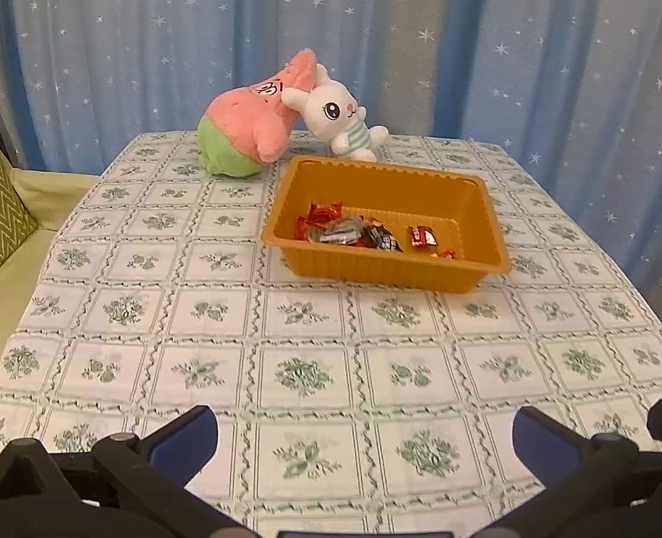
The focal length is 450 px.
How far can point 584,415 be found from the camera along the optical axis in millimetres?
376

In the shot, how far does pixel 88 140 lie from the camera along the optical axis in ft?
3.89

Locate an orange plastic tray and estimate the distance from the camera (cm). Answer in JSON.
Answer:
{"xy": [476, 202], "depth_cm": 58.6}

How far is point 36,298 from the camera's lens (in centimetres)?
46.1

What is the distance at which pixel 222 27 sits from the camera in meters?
0.94

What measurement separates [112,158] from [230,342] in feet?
3.33

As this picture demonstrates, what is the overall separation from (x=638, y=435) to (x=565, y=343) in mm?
138

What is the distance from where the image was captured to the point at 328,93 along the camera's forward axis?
2.289 ft

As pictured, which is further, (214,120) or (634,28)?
(634,28)

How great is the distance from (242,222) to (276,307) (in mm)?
173

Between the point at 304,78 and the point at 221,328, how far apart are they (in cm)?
44.6

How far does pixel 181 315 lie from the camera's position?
46.3 centimetres

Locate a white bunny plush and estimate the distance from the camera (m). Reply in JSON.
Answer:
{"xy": [339, 117], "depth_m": 0.697}

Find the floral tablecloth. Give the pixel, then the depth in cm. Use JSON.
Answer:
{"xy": [318, 341], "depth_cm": 44.7}

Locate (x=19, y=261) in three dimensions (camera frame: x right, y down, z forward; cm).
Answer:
(-87.2, -3.6, 104.5)

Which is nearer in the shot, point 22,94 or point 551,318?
point 551,318

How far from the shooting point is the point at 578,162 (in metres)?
0.96

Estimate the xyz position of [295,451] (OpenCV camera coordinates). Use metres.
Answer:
(-0.030, 0.147, 0.346)

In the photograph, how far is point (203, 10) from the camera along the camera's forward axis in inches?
35.67

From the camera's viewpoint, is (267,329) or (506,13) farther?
(506,13)
